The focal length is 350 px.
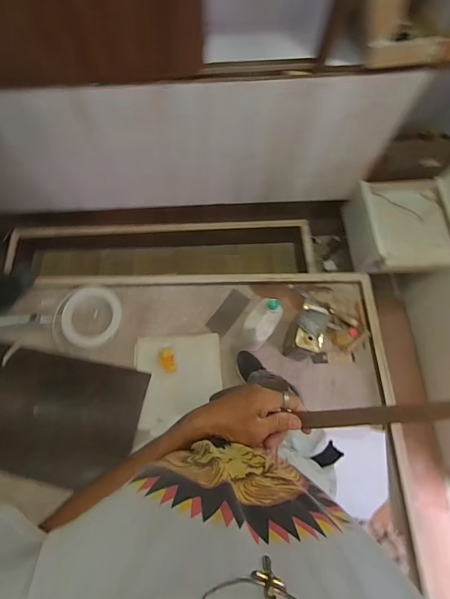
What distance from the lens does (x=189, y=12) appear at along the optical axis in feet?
2.815

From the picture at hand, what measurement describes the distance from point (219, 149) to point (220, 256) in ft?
2.256

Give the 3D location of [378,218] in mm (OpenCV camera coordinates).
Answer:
(639, -350, 1510)

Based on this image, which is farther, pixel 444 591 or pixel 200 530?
pixel 444 591

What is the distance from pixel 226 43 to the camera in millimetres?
984

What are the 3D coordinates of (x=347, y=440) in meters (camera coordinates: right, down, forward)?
(0.368, 0.426, 1.161)

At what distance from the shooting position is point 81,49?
945 mm

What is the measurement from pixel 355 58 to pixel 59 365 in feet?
4.980

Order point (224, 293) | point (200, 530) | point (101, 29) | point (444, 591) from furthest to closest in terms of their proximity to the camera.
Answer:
1. point (444, 591)
2. point (224, 293)
3. point (101, 29)
4. point (200, 530)

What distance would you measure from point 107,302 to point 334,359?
38.99 inches

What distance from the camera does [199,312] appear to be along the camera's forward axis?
1.504 m

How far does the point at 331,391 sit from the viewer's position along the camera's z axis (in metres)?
1.501

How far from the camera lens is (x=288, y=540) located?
0.867 feet

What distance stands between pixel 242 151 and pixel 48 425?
1.326m

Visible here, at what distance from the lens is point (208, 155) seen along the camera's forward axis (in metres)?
1.375

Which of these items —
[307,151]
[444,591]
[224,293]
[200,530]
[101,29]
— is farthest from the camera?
[444,591]

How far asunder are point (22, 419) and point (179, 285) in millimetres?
814

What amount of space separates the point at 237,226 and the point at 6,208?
1.125 m

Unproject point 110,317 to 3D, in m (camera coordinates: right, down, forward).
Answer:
(-0.504, 0.075, 1.494)

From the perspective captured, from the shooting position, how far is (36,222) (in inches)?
67.44

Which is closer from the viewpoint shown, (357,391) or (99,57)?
(99,57)

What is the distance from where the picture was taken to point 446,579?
5.695ft

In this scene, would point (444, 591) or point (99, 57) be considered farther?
point (444, 591)
